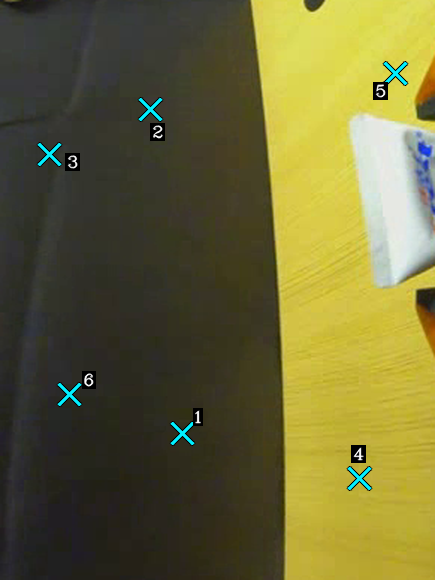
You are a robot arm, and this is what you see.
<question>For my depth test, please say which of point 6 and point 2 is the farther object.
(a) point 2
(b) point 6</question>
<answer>a</answer>
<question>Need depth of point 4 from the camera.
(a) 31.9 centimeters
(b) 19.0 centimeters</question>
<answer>a</answer>
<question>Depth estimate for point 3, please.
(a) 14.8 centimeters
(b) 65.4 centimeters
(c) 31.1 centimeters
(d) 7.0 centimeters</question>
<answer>c</answer>
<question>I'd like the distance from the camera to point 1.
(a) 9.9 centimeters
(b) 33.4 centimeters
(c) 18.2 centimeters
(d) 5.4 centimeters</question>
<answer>b</answer>
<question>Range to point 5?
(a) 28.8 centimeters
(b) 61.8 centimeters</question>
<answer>a</answer>
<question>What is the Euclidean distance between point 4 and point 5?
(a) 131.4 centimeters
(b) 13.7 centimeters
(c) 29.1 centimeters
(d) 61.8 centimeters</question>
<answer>c</answer>
